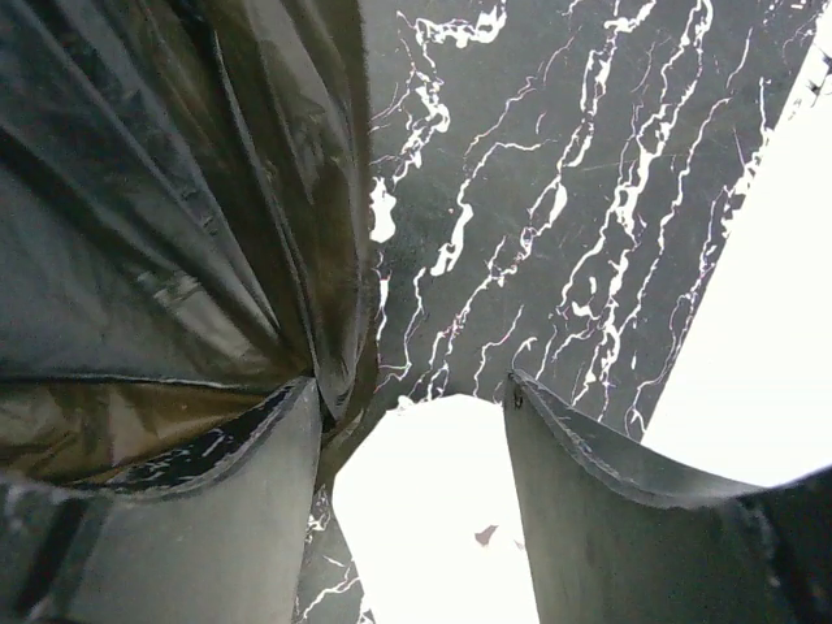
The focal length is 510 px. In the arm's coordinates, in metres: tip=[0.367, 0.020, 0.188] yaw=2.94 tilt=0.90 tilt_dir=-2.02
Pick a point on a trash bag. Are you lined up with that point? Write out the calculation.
Trash bag: at (186, 143)
Spot straight below the gripper: (339, 349)
Error right in the image ≈ -0.080 m
Error up in the image ≈ 0.109 m
Image right, in the arm's axes = (cos(yaw), sin(yaw)) = (cos(2.94), sin(2.94)) = (-0.980, 0.200)
Image up, in the arm's axes = (-sin(yaw), cos(yaw)) = (-0.200, -0.980)
Move = error right × image right + error up × image up = -0.080 × (-0.980, 0.200) + 0.109 × (-0.200, -0.980) = (0.057, -0.123) m
New position = tip + move = (0.367, 0.020) + (0.057, -0.123) = (0.424, -0.103) m
Length of the move = √(0.057² + (-0.123)²) = 0.136 m
Lined up (within 0.02 m)? 0.136 ≥ 0.02, so no
